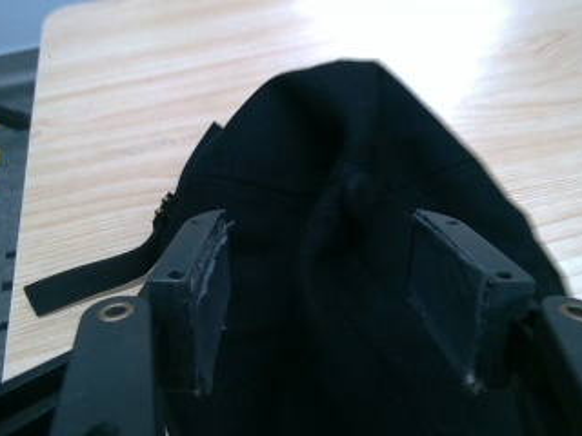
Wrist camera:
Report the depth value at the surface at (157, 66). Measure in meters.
The surface at (157, 66) appears at a camera distance of 0.305 meters.
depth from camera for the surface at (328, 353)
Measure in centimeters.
The camera sees the surface at (328, 353) at a depth of 17.1 centimeters.
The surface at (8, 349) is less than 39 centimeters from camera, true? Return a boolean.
true
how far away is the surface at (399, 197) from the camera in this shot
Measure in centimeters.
The z-distance from the camera to the surface at (399, 197) is 22.5 centimeters.
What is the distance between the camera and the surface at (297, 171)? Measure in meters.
The camera sees the surface at (297, 171) at a depth of 0.227 meters.
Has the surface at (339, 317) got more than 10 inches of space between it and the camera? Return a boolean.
false
